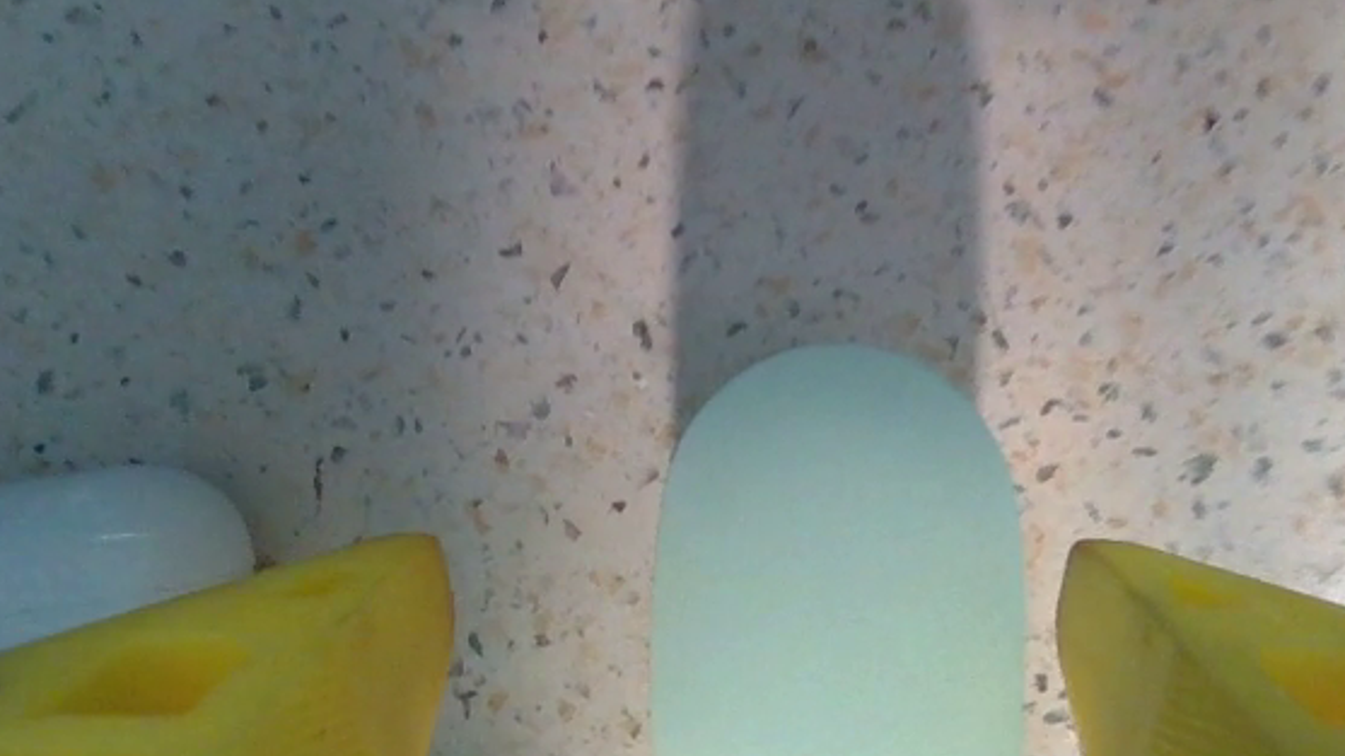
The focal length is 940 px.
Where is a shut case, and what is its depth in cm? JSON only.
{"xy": [836, 634], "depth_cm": 10.0}
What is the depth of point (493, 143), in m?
0.135
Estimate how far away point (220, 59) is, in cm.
13.8
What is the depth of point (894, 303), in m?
0.130
